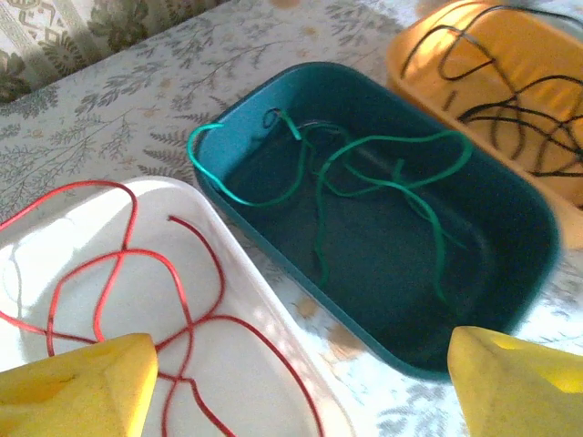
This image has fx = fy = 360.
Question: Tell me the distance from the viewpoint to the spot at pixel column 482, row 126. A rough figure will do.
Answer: It's 35 centimeters away.

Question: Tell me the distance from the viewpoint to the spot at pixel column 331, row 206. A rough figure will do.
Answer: It's 31 centimeters away.

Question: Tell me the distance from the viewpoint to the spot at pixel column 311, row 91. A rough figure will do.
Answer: It's 31 centimeters away.

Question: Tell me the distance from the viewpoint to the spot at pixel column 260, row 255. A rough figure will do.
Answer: It's 29 centimeters away.

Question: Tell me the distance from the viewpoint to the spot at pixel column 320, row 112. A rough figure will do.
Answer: It's 33 centimeters away.

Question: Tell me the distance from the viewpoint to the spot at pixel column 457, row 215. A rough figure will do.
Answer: It's 30 centimeters away.

